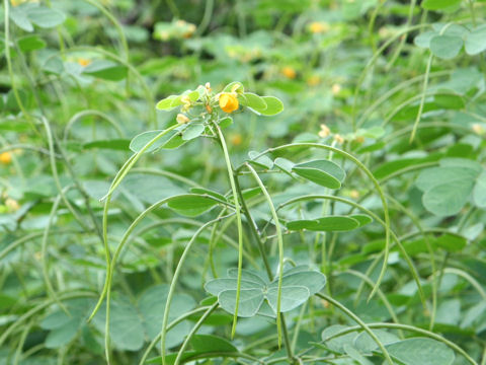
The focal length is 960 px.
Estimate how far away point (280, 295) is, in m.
0.656
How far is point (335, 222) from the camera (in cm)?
69.0
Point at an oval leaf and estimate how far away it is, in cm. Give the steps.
Pixel: (325, 224)
Endpoints: (287, 225), (358, 223)
Apparent size = √((358 − 287)² + (225 − 223)²) = 71 px
True size ≈ 5.2 cm
Distance from the camera = focal length × true size / apparent size = 960 × 5.2 / 71 = 70.3 cm
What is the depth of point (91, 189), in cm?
90.5
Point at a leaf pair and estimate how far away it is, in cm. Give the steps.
Pixel: (265, 290)
Endpoints: (209, 292), (325, 283)
Apparent size = √((325 − 209)² + (292 − 283)²) = 116 px
True size ≈ 8.1 cm
Distance from the camera = focal length × true size / apparent size = 960 × 8.1 / 116 = 67.0 cm
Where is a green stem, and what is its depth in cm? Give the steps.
Pixel: (237, 220)
Endpoints: (215, 123), (233, 336)
Apparent size = √((233 − 215)² + (336 − 123)²) = 214 px
True size ≈ 13.5 cm
Distance from the camera = focal length × true size / apparent size = 960 × 13.5 / 214 = 60.6 cm
